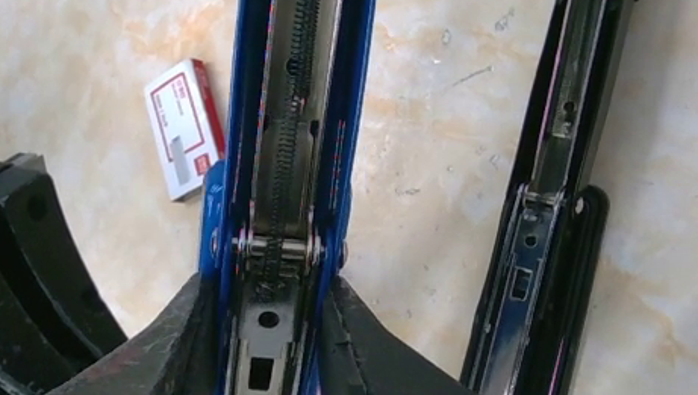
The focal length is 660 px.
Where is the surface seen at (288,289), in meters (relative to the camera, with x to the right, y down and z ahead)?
(-0.012, 0.018, 0.125)

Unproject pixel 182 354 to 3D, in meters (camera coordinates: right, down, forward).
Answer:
(-0.025, 0.023, 0.096)

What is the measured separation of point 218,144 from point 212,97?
30 mm

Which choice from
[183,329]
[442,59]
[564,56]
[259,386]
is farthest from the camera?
[442,59]

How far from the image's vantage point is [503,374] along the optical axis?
0.237m

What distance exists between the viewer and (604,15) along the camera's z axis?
233 millimetres

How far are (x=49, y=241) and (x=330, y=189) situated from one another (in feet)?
0.332

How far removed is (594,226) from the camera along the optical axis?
24.7 centimetres

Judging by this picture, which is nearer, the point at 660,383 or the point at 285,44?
the point at 285,44

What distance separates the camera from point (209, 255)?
128 millimetres

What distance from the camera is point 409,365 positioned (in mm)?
93

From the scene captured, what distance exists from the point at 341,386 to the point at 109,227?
325mm

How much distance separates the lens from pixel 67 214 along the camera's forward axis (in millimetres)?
405

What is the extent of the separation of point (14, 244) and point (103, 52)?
0.260 m

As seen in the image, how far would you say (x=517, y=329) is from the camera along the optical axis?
0.775ft

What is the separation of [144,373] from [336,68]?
6.1cm

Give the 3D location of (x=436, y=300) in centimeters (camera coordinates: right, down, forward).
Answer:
(3.6, 4.4, 28.2)

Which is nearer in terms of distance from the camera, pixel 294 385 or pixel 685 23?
pixel 294 385

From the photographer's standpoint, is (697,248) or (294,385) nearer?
(294,385)

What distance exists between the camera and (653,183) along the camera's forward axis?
0.805 ft

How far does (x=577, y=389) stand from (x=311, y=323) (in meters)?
0.162

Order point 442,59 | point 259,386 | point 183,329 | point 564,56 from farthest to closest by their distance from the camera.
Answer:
point 442,59, point 564,56, point 259,386, point 183,329

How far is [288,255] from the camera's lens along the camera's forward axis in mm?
122
